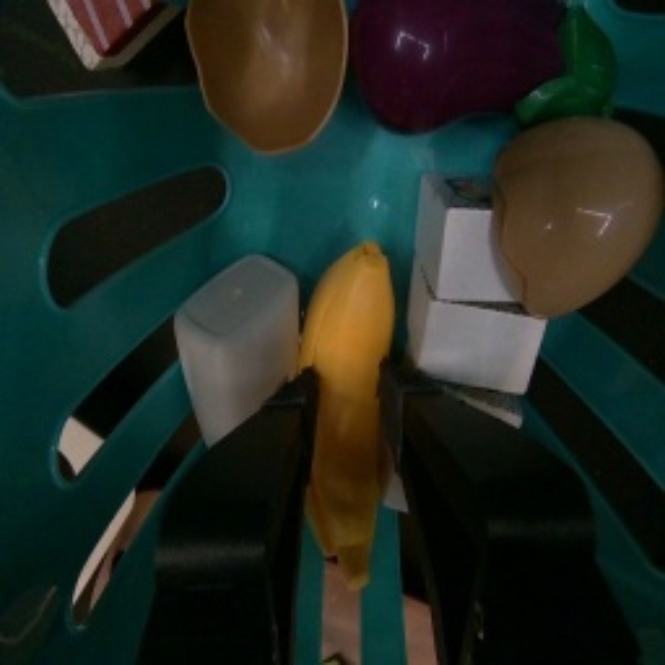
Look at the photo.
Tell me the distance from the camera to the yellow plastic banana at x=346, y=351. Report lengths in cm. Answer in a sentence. The image puts the yellow plastic banana at x=346, y=351 at a depth of 13.6 centimeters.
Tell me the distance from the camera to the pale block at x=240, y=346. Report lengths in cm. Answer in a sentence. The image puts the pale block at x=240, y=346 at a depth of 12.5 centimeters.
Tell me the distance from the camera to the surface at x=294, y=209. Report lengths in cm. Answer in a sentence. The image puts the surface at x=294, y=209 at a depth of 15.4 centimeters.
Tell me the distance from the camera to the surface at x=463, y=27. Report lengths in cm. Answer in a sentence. The image puts the surface at x=463, y=27 at a depth of 10.6 centimeters.
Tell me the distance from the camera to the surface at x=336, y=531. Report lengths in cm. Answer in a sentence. The image puts the surface at x=336, y=531 at a depth of 14.9 centimeters.
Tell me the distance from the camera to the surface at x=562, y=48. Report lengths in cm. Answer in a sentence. The image puts the surface at x=562, y=48 at a depth of 11.3 centimeters.
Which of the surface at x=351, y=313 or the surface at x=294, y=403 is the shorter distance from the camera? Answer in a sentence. Of the two, the surface at x=351, y=313 and the surface at x=294, y=403, the one nearest the camera is the surface at x=294, y=403.
